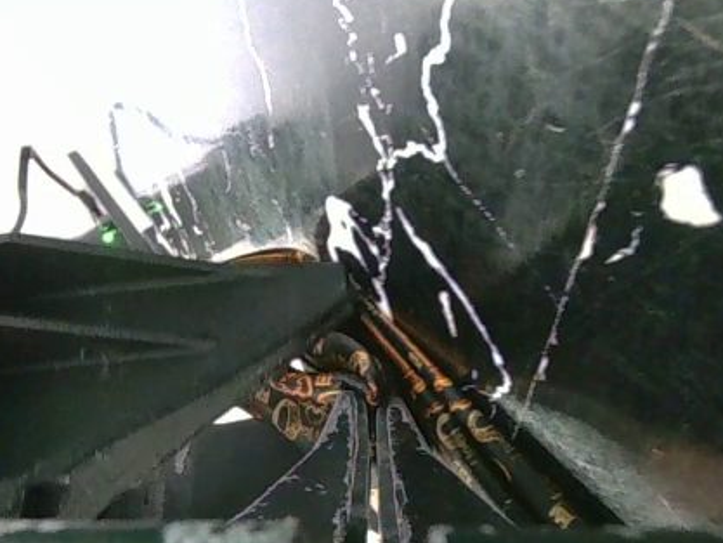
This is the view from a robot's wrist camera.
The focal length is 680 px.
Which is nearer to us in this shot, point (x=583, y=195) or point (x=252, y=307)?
point (x=583, y=195)

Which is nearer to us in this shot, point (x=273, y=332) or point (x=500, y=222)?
point (x=500, y=222)

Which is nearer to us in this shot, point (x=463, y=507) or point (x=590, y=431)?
point (x=463, y=507)

